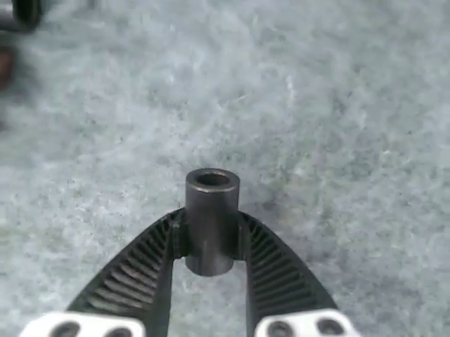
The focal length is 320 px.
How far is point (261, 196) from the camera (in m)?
0.14
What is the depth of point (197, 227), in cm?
10.9
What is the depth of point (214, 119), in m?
0.13
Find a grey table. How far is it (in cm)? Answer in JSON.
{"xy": [337, 105], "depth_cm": 13.1}
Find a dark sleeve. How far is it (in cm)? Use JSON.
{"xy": [211, 200], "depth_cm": 10.4}
